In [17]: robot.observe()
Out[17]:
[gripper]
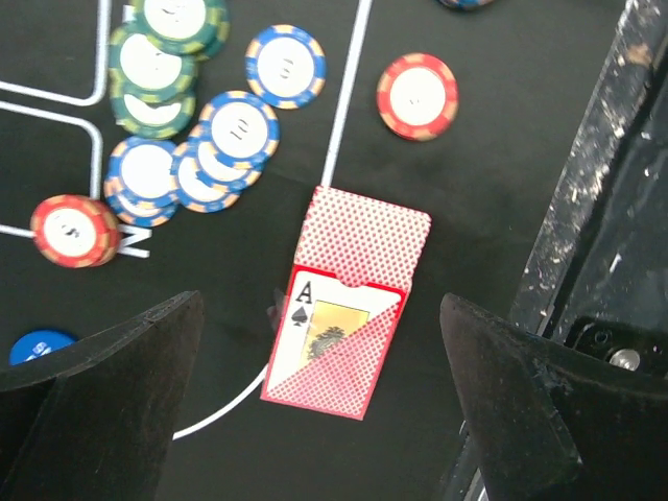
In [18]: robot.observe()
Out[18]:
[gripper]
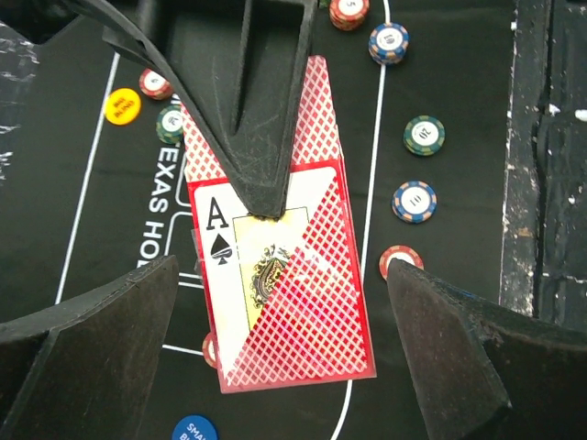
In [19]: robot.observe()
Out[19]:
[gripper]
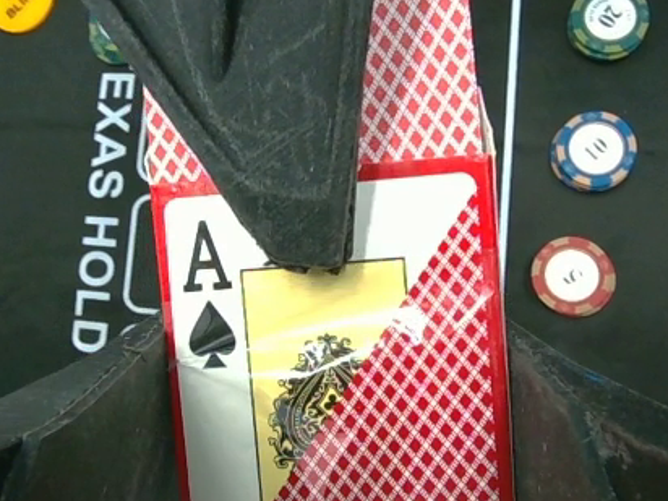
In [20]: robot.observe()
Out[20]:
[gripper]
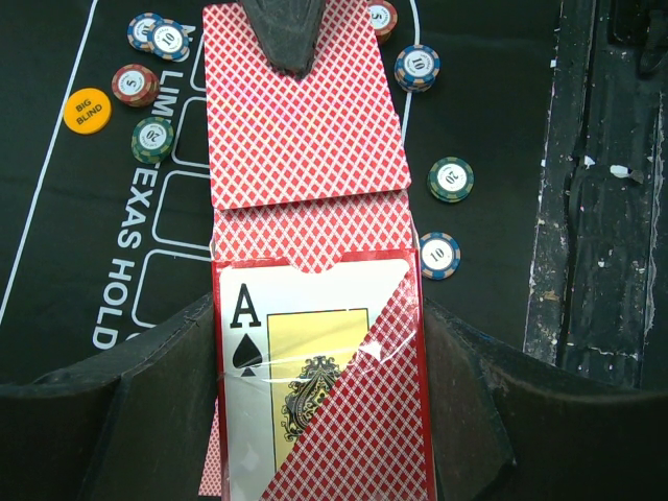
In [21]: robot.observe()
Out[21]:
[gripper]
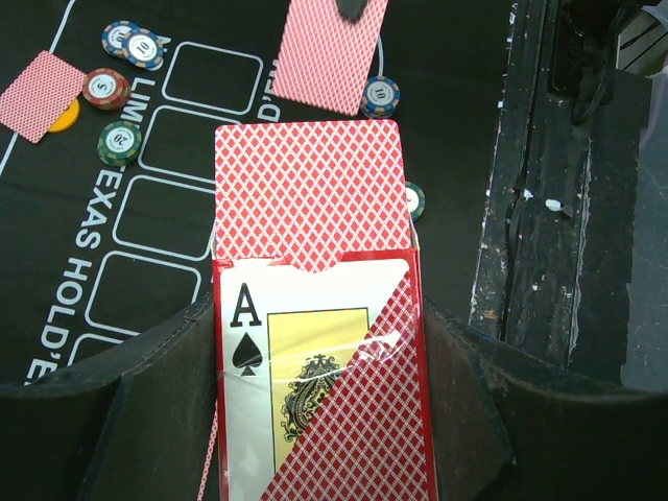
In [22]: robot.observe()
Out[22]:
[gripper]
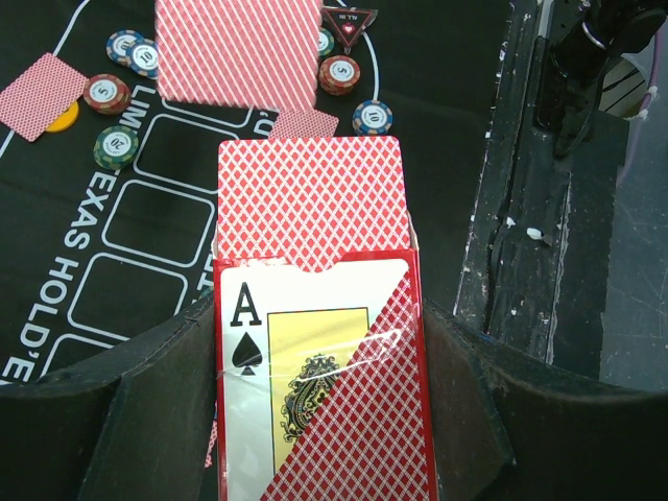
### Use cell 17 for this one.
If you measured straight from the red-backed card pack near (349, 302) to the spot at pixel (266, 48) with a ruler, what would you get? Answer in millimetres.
140

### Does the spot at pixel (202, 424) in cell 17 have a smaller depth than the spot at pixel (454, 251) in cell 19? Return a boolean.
False

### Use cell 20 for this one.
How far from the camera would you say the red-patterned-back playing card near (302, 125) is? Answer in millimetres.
137

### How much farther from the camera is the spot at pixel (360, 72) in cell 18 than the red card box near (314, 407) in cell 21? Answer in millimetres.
289

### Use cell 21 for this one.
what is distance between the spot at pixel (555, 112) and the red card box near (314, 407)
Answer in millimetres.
462

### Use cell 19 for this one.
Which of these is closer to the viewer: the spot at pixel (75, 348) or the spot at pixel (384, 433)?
spot at pixel (384, 433)

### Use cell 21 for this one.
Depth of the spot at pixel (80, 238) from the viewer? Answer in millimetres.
386

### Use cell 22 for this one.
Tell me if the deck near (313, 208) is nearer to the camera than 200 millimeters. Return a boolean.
True

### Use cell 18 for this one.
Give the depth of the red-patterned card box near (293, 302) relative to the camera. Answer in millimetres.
144

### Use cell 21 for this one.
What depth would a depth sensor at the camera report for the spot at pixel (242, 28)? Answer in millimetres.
443

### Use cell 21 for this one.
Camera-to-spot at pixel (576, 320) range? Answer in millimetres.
395

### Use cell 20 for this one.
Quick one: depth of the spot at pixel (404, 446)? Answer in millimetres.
35

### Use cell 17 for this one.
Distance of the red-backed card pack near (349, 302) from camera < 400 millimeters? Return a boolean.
True

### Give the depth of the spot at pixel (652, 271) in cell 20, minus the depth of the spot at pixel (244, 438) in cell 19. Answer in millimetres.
282

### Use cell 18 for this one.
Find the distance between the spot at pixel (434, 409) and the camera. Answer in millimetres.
105

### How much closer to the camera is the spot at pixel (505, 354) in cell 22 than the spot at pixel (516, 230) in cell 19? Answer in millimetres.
253

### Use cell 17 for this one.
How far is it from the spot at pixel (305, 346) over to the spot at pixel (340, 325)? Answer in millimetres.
24

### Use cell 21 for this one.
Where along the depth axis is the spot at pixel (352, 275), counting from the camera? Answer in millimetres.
127

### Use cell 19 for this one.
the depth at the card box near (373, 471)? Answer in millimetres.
116

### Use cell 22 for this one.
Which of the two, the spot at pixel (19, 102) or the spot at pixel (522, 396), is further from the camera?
spot at pixel (19, 102)

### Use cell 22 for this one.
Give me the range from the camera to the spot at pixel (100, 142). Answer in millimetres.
397

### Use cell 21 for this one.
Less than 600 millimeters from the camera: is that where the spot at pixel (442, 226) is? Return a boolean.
True

